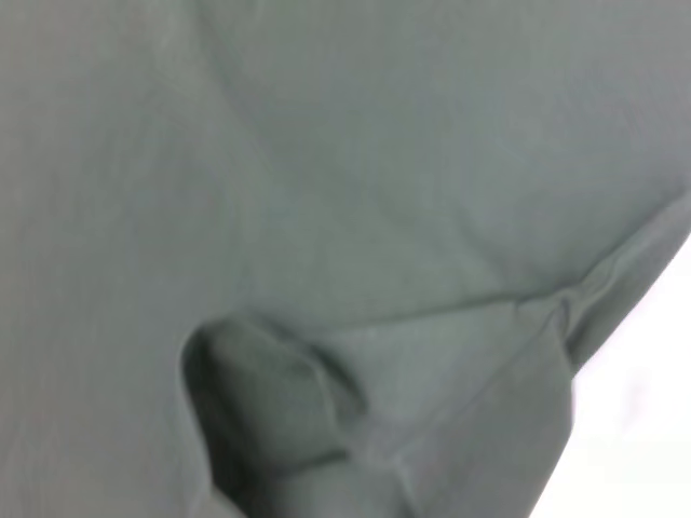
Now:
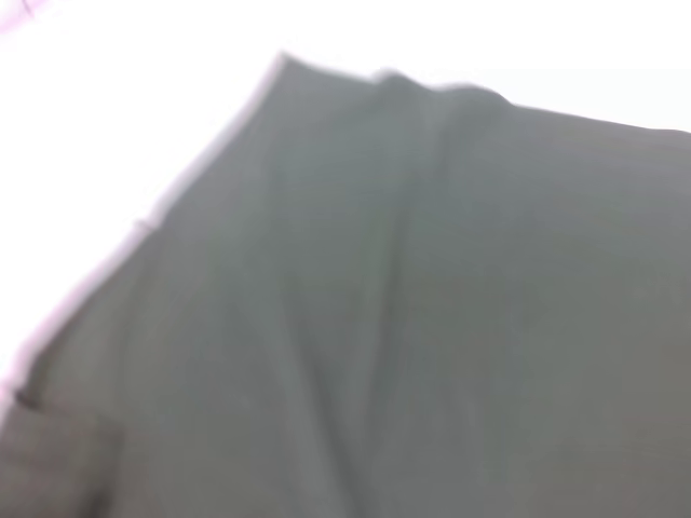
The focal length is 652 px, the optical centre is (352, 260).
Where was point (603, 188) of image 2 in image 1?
out of view
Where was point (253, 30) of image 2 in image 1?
out of view
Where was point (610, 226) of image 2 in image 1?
out of view
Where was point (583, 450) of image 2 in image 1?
[504, 14]
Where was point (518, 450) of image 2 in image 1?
[433, 17]
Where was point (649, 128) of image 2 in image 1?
out of view
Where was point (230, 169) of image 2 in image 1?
out of view
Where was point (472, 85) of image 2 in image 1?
out of view
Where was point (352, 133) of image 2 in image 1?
out of view
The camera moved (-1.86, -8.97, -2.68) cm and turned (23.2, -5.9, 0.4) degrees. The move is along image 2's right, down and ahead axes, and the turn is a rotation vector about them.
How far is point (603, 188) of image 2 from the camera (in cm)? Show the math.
Same point in image 1: out of view, so can't triangulate
Estimated depth ~ 48.1 cm
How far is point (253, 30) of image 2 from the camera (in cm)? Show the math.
Same point in image 1: out of view, so can't triangulate
Estimated depth ~ 69.2 cm
